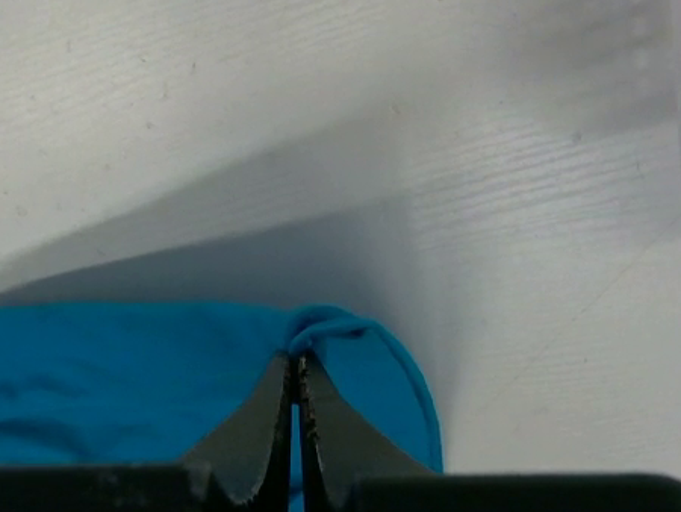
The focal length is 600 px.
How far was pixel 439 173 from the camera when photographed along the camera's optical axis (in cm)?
23.2

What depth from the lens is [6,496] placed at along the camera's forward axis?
1.24 inches

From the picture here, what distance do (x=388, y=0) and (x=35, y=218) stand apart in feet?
0.56

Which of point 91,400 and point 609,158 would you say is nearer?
point 609,158

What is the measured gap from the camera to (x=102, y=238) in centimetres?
25.4

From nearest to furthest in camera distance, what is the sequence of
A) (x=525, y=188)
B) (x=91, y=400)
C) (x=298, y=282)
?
(x=525, y=188) → (x=298, y=282) → (x=91, y=400)

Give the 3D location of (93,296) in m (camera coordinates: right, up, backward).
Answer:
(-0.114, -0.018, -0.267)

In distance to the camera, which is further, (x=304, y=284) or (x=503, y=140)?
(x=304, y=284)

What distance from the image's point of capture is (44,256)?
0.26 meters

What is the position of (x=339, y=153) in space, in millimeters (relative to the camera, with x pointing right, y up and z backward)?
(-1, 39, -231)

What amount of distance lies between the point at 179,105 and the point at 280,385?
0.483ft

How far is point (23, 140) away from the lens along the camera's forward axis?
238 millimetres

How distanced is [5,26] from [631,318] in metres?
0.27

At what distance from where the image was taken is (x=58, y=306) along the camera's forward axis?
0.27m

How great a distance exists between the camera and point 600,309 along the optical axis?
0.824ft

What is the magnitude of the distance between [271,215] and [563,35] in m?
0.12

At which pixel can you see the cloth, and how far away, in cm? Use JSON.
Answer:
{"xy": [80, 374], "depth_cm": 27.8}

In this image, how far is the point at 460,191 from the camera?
0.768ft
